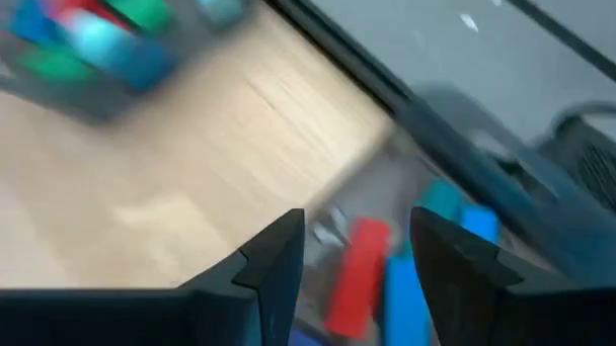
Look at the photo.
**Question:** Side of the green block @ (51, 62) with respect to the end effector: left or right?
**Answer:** left

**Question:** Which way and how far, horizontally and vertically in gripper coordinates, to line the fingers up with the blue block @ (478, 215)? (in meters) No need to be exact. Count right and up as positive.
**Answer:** (0.09, -0.05)

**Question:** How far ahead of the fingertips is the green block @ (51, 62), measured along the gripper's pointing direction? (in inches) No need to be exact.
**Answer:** 6

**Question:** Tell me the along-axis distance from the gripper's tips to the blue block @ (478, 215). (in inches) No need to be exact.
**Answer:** 4

